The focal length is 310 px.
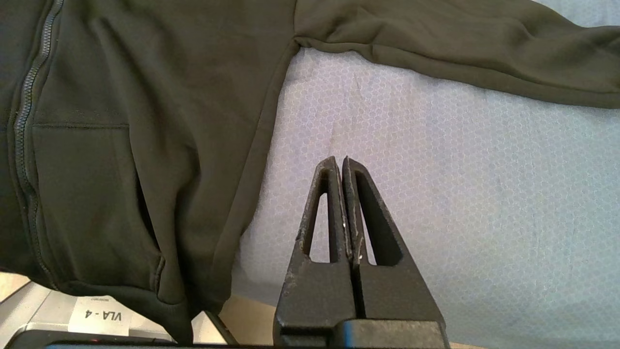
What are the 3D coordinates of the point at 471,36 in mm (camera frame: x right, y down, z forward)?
(174, -152, 336)

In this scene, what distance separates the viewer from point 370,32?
1.095 feet

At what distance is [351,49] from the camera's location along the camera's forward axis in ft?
1.083

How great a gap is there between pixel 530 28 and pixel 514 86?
10.4 centimetres

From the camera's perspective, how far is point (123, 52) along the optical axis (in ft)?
0.971

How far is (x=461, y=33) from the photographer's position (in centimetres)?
33.7

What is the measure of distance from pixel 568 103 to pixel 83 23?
1.611ft

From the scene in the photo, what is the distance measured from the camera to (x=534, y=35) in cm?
35.3

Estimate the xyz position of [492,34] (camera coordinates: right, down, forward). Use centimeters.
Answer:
(19.9, -15.5, 33.9)

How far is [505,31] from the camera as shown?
1.124 feet

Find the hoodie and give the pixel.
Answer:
(145,121)

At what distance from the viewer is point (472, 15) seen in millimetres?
348

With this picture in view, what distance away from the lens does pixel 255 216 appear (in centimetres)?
26.7
